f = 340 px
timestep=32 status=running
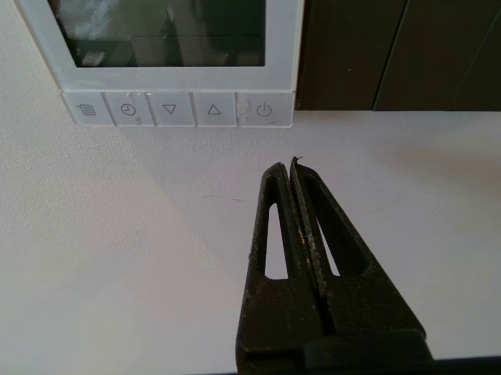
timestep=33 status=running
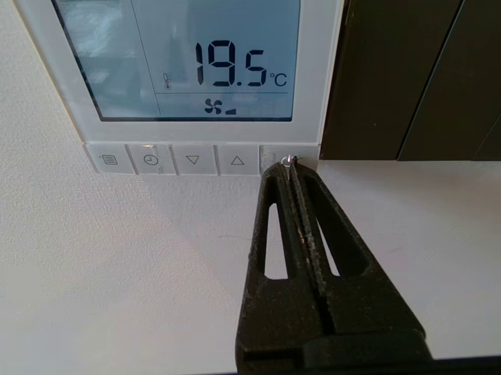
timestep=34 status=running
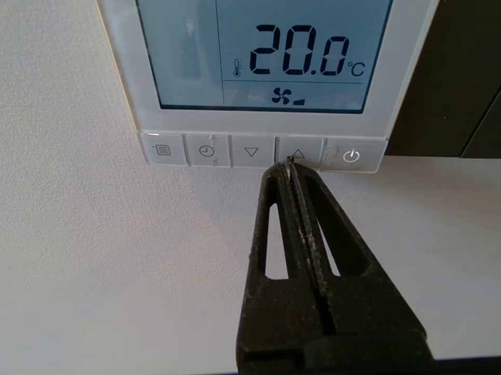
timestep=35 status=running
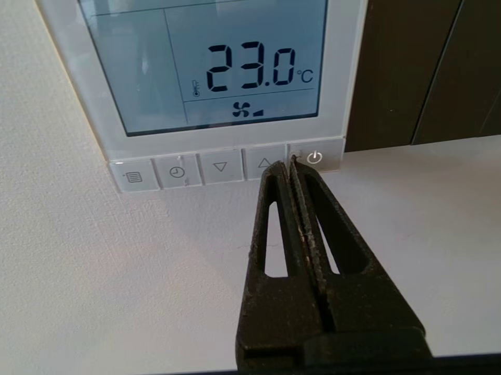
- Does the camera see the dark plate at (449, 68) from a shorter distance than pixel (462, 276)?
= yes
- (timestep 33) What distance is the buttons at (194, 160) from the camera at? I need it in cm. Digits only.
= 12.0
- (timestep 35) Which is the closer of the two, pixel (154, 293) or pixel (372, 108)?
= pixel (372, 108)
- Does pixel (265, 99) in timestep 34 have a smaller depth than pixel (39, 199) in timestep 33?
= yes
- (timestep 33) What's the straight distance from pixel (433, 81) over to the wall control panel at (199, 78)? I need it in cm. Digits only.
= 7.1
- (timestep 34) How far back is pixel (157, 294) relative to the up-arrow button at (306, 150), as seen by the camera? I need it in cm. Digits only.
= 8.2
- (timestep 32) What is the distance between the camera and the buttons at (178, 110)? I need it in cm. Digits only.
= 12.3
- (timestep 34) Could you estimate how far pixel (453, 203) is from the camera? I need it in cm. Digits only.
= 14.7
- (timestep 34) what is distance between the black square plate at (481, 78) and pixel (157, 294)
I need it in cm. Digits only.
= 18.4
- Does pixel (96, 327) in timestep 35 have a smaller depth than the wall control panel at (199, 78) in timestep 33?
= no
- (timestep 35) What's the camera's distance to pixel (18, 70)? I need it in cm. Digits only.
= 10.6
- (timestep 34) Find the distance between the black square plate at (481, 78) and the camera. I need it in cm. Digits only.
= 10.1
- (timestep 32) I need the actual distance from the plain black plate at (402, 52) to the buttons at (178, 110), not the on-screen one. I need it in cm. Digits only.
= 7.9
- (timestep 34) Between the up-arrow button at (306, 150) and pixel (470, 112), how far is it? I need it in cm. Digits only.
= 5.3
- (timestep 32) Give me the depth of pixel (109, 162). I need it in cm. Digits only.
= 15.7
